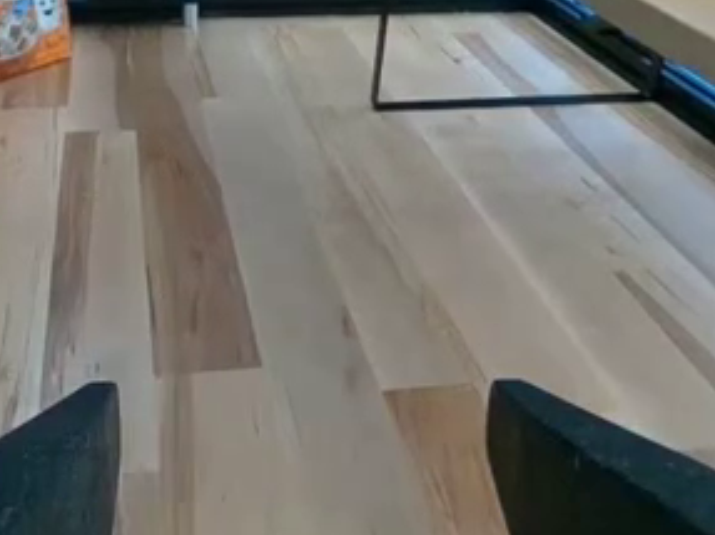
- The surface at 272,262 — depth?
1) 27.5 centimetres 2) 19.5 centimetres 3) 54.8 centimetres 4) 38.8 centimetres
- 4
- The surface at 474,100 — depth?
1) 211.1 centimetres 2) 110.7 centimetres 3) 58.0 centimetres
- 3
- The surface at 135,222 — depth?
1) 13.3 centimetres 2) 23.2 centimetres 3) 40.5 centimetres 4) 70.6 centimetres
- 3
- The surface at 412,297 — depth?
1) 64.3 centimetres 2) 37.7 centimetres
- 2
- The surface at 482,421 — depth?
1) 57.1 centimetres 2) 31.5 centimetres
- 2
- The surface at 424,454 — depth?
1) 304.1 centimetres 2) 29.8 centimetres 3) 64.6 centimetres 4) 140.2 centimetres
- 2
